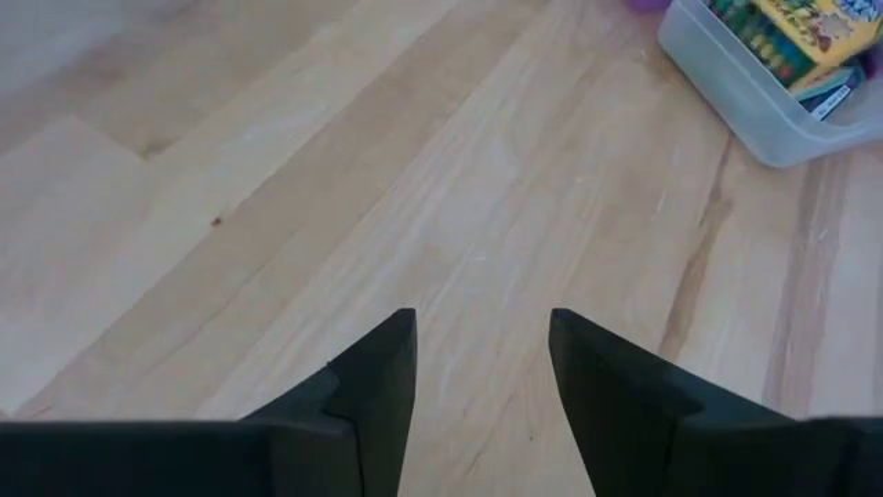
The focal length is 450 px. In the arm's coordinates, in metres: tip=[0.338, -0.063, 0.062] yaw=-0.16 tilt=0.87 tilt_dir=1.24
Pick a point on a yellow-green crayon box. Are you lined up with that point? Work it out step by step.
Yellow-green crayon box: pixel (832, 28)
Where the gripper would land if lowered vertically: (437, 391)
Offset right in the image ≈ 0.217 m
Offset up in the image ≈ 0.196 m
Image right, in the arm's axes = (cos(yaw), sin(yaw)) = (cos(-0.16), sin(-0.16)) = (0.987, -0.159)
Image up, in the arm's axes = (-sin(yaw), cos(yaw)) = (0.159, 0.987)
Move = offset right × image right + offset up × image up = 0.217 × (0.987, -0.159) + 0.196 × (0.159, 0.987) = (0.245, 0.159) m
New position = tip + move = (0.338, -0.063) + (0.245, 0.159) = (0.583, 0.096) m
Distance to move = √(0.245² + 0.159²) = 0.292 m
Lined up (within 0.02 m)? 0.292 ≥ 0.02, so no
